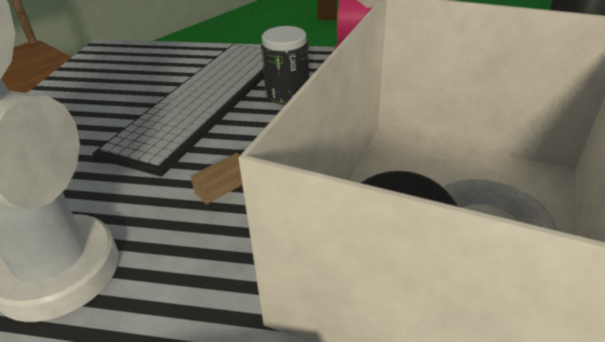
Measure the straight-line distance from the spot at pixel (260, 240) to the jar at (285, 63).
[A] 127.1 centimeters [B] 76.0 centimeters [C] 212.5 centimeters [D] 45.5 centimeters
[D] 45.5 centimeters
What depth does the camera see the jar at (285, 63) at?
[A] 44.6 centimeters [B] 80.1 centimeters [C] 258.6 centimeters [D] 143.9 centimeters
[B] 80.1 centimeters
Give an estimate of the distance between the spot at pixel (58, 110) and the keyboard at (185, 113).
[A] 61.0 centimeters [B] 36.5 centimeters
[B] 36.5 centimeters
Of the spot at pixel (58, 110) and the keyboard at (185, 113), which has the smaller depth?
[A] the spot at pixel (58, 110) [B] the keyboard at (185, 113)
[A] the spot at pixel (58, 110)
